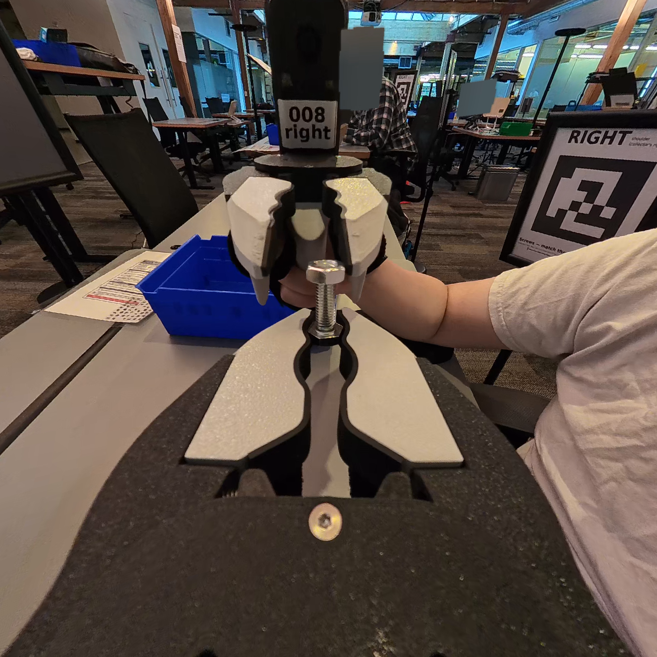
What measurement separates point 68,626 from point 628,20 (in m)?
7.586

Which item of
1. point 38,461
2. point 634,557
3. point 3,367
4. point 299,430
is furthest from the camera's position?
point 3,367

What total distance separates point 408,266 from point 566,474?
533 millimetres

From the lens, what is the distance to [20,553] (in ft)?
0.804

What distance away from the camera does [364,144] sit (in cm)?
186.5

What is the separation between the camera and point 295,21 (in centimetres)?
14.7

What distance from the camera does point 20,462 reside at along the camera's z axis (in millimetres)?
307

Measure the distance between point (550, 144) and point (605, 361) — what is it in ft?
1.775

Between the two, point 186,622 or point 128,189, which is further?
point 128,189

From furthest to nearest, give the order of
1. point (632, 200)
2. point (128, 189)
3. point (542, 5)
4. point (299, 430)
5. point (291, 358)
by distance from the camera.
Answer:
point (542, 5)
point (128, 189)
point (632, 200)
point (291, 358)
point (299, 430)

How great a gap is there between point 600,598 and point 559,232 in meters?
0.638

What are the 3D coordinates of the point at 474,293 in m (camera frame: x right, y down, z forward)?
(0.196, -0.047, 0.369)

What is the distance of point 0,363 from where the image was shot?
415mm

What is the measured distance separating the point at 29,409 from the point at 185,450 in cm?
46.8

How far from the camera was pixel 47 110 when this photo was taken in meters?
0.662

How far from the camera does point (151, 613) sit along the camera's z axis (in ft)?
0.129

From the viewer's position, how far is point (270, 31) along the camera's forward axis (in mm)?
150

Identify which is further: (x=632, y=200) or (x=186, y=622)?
(x=632, y=200)

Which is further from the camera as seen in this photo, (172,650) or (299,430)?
(299,430)

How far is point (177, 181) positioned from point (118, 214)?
2.522 m

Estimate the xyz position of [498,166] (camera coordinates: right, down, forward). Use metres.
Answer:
(2.223, -2.115, 3.606)

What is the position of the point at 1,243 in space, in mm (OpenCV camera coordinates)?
(-2885, -747, 2432)

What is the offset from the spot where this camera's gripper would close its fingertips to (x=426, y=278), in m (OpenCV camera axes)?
(0.140, -0.064, 0.248)

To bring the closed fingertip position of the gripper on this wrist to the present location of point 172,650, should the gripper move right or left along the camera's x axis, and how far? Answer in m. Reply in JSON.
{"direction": "left", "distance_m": 0.020}

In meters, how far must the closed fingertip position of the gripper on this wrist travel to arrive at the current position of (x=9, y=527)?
0.376

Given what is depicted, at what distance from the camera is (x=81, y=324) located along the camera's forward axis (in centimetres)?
49.2

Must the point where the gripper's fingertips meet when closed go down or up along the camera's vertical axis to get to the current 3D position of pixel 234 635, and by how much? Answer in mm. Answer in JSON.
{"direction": "down", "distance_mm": 50}
